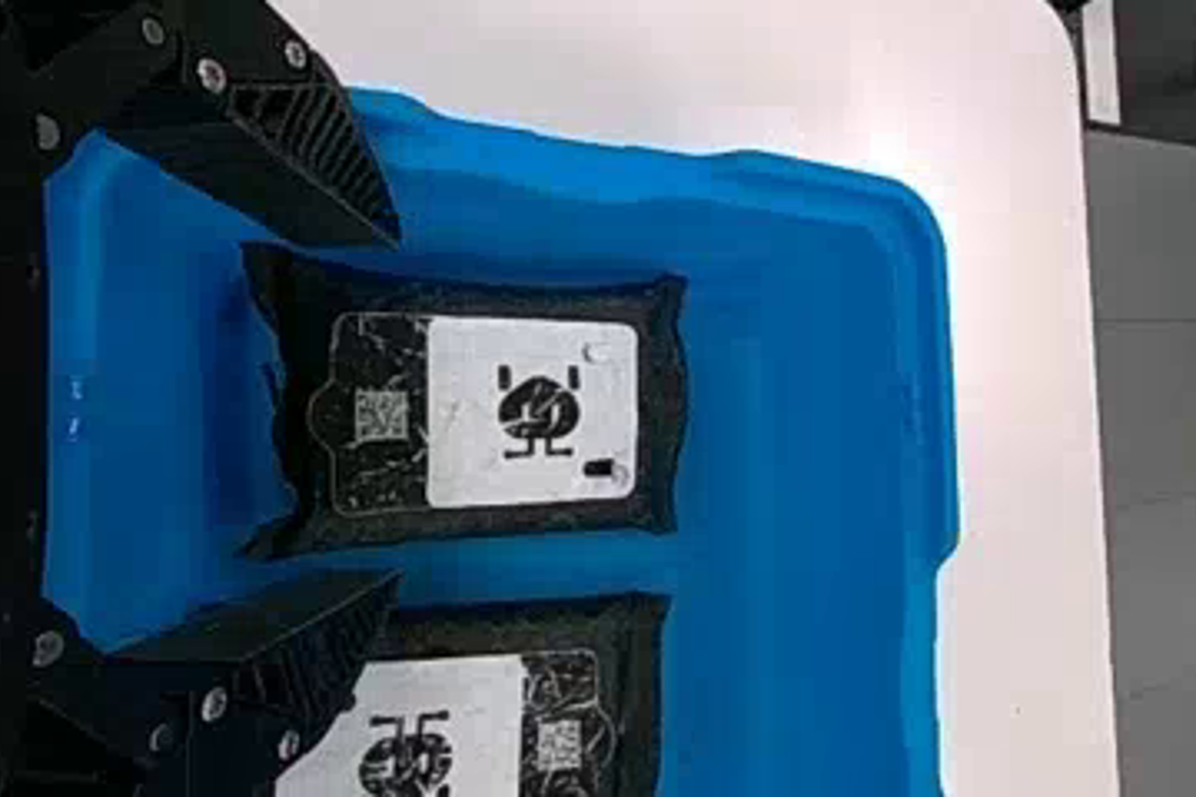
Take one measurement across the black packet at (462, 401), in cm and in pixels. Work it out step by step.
Physical span: about 12.2 cm
Edges: (277, 401), (686, 401)
Span in the image = 686 - 277 = 409 px
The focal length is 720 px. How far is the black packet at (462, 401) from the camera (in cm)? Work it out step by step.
Distance from the camera = focal length * physical span / span in the image = 720 * 12.2 / 409 = 21.5 cm
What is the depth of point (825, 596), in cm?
25.3
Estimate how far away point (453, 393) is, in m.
0.21
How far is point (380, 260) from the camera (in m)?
0.22
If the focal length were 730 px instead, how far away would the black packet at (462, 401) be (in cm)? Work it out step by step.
Distance from the camera = focal length * physical span / span in the image = 730 * 12.2 / 409 = 21.8 cm
